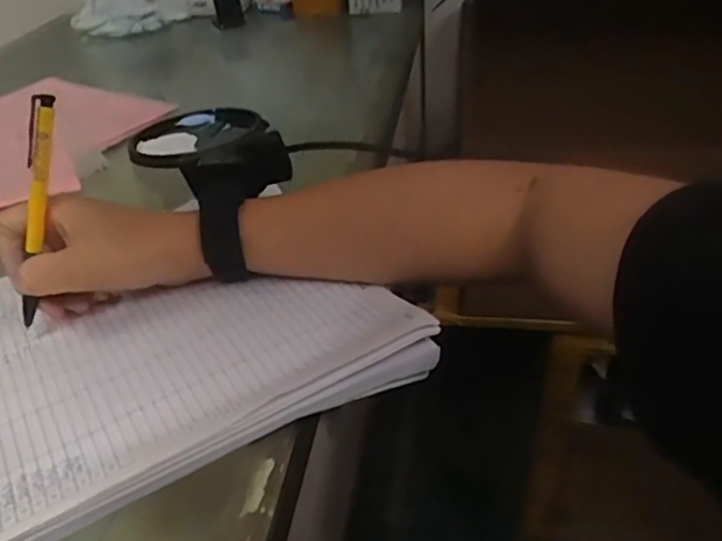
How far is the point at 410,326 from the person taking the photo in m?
0.362

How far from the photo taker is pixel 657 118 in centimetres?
80.5

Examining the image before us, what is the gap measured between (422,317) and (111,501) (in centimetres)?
18.3

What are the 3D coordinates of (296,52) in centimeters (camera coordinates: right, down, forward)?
(-9.8, -33.2, 98.8)

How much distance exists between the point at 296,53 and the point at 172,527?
0.723 m

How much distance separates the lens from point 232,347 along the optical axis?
14.46 inches

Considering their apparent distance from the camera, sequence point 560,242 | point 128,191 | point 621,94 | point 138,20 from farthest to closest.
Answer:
1. point 138,20
2. point 621,94
3. point 128,191
4. point 560,242

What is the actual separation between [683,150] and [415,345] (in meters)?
0.699

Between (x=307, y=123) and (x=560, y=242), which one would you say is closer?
(x=560, y=242)

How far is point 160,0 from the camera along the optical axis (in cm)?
97.9

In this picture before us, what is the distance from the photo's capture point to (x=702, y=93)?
733 millimetres

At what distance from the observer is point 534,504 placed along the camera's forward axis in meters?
0.979

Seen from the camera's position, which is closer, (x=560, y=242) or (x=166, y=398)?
(x=166, y=398)

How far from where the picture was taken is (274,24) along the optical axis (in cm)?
98.5

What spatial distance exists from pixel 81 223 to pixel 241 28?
2.063 ft

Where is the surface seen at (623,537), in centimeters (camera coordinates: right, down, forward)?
(39.4, 40.2, 97.3)

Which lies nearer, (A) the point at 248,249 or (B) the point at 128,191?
(A) the point at 248,249

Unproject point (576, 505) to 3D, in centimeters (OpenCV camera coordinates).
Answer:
(32.3, 35.2, 96.9)

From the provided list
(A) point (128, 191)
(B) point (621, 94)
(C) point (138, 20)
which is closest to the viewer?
(A) point (128, 191)

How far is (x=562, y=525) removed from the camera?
984mm

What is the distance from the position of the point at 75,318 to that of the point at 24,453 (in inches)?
4.08

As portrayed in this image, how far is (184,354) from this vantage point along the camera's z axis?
0.366m

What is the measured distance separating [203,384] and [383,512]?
73.6 centimetres
